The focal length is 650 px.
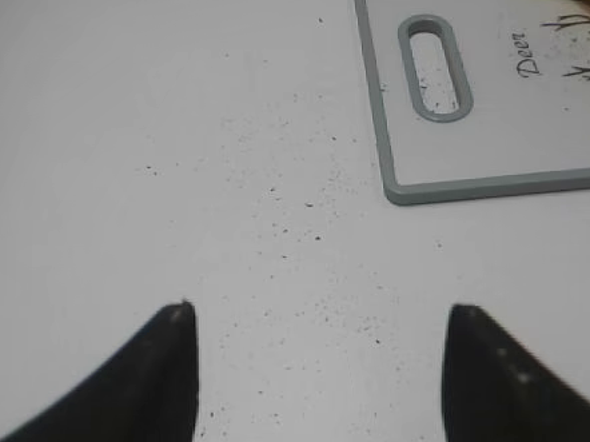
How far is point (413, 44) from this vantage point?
0.476 m

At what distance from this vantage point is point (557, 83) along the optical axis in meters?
0.433

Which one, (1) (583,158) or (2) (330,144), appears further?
(2) (330,144)

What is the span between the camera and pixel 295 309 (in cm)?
36.9

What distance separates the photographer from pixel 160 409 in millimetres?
97

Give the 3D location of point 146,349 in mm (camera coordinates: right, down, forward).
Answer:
(-22, 19, 99)

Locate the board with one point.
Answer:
(505, 183)

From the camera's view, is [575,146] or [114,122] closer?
[575,146]

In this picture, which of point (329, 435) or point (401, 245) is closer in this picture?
point (329, 435)

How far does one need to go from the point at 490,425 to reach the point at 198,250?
314 millimetres

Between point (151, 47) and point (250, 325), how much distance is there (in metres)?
0.255

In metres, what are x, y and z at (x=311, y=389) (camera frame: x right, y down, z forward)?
(0.009, 0.086, 0.343)

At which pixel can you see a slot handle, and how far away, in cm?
(434, 66), 46.1 cm

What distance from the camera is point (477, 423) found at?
101 millimetres

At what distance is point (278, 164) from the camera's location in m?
0.428

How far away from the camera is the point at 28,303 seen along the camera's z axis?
15.29 inches

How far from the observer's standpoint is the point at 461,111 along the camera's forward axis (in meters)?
0.427

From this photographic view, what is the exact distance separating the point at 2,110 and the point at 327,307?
0.291 metres

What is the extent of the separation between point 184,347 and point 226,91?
0.382 m
